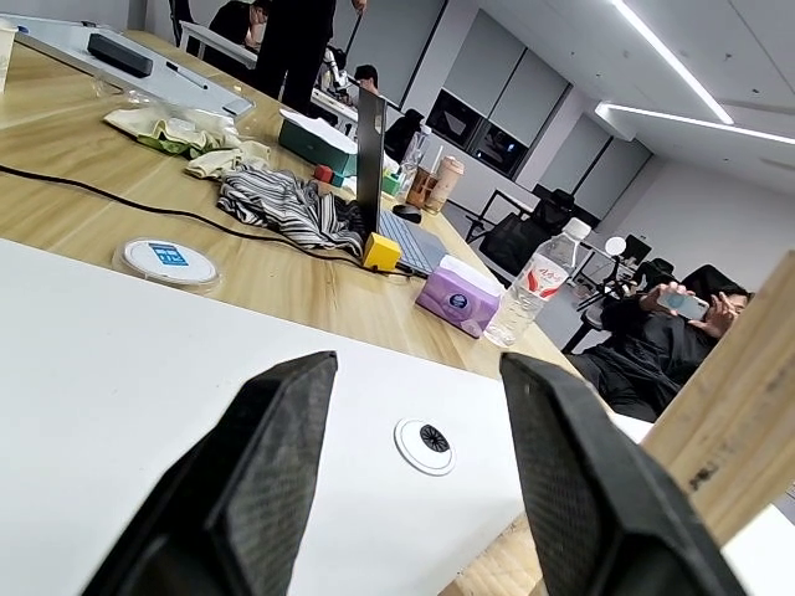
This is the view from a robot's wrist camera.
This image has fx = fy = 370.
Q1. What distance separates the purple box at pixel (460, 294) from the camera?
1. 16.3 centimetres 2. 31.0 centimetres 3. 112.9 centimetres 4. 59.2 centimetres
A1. 4

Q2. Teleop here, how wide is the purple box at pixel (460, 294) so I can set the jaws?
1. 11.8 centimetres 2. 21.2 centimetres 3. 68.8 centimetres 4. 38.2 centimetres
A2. 1

